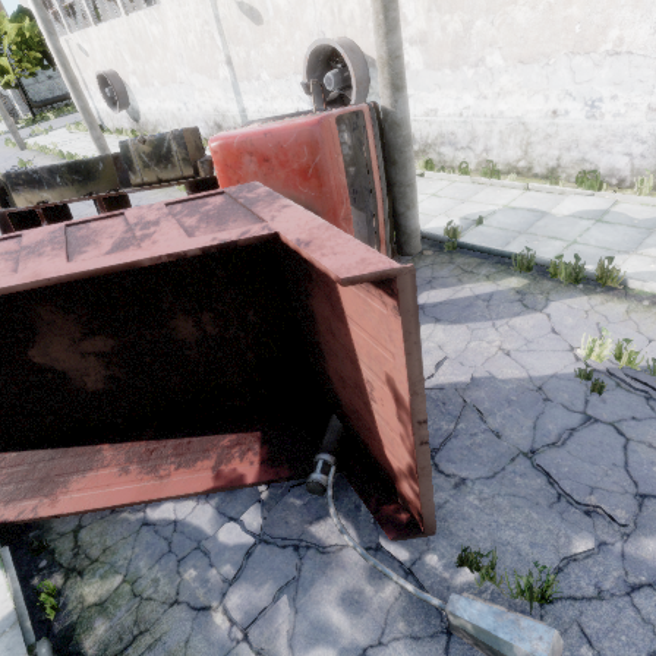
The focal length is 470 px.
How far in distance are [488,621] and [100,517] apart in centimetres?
458

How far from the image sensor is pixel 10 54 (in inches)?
1686

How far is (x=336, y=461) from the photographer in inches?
216

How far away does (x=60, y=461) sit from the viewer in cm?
644

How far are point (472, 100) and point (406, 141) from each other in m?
4.87

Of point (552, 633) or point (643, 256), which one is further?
point (643, 256)

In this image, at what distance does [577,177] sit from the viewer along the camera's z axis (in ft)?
35.6

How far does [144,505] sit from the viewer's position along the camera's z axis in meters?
5.71

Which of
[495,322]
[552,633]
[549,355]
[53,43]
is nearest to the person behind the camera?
[552,633]

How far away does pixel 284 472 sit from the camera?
5583 millimetres

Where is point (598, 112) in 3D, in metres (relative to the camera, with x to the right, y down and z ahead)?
(5.63, -4.47, 10.06)

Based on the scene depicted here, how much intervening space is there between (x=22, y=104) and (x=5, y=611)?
58408 mm

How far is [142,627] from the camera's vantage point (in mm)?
4485

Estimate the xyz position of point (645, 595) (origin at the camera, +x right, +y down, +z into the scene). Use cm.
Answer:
(273, 231, 396)

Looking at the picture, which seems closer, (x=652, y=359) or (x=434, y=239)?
(x=652, y=359)

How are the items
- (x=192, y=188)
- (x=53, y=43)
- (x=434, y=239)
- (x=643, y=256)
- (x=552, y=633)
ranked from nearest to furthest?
(x=552, y=633)
(x=643, y=256)
(x=192, y=188)
(x=434, y=239)
(x=53, y=43)

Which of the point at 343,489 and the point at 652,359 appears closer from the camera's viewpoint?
the point at 343,489

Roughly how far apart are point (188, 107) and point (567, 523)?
23037 millimetres

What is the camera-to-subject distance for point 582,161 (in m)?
10.8

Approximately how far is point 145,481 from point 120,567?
1.07m

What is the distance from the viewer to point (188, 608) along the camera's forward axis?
456 centimetres

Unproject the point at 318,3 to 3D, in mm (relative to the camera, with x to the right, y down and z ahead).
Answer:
(-274, -9250, 13871)

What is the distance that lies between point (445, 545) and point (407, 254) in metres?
6.30
